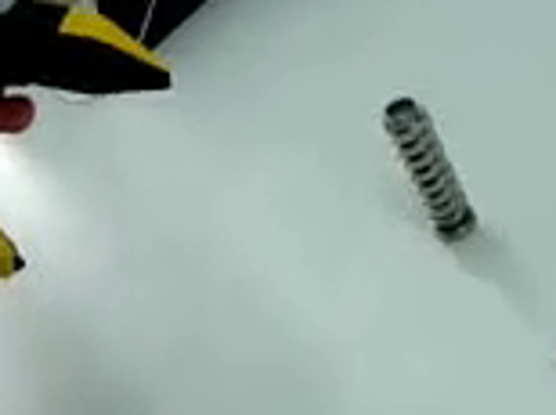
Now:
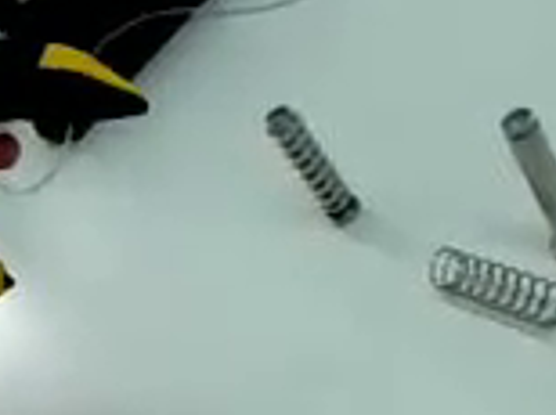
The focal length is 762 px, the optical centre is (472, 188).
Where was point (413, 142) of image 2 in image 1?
[547, 151]
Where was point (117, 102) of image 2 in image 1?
moved
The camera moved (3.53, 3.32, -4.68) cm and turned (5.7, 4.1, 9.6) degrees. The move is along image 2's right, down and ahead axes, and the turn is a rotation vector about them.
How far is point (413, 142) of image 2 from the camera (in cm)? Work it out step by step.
Same point in image 1: (547, 151)
Lens distortion: small
Without the rotation = (547, 151) rotated by (-5.7, -4.1, -9.6) degrees = (492, 219)
Disparity in x = 492 - 413 = 79 px
Pixels from centre = 492 - 472 = 20 px
Depth = (focal length * move right - pixels from centre * move ahead) / disparity = (762 * 3.53 - 20 * (-4.68)) / 79 = (2689.86 - (-93.6)) / 79 = 2783.46 / 79 = 35.2 cm
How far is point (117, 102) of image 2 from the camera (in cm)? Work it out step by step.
Same point in image 1: it moved, so can't triangulate
Estimated depth ≈ 26.2 cm
